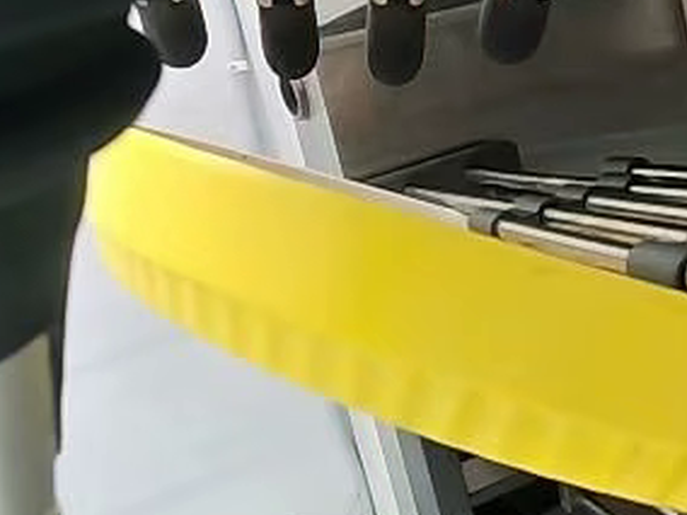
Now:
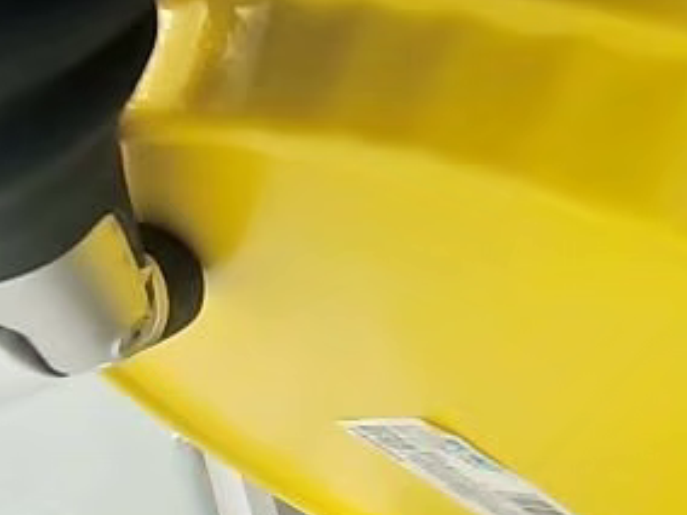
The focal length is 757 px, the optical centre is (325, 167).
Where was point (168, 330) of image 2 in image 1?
hidden
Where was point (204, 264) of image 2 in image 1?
hidden
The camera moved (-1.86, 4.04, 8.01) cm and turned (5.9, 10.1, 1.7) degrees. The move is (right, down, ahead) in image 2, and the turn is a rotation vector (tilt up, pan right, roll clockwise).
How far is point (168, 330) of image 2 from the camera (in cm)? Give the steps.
Same point in image 1: hidden, so can't triangulate
Depth ≈ 13.6 cm
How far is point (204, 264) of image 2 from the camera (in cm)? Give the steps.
Same point in image 1: hidden, so can't triangulate
Depth ≈ 14.0 cm
